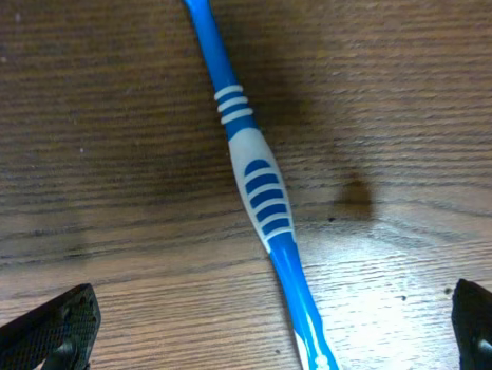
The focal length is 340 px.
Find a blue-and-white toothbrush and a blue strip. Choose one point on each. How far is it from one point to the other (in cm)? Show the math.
Blue-and-white toothbrush: at (256, 167), depth ≈ 9.8 cm
Blue strip: at (269, 195), depth ≈ 9.9 cm
Difference across the image ≈ 0.9 cm
Depth difference = 9.9 - 9.8 = 0.1 cm
Straight-line distance = sqrt(difference across the image^2 + depth difference^2) = sqrt(0.9^2 + 0.1^2) = 0.9 cm
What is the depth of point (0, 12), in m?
0.093
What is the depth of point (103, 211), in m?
0.107
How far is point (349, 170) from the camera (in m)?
0.114
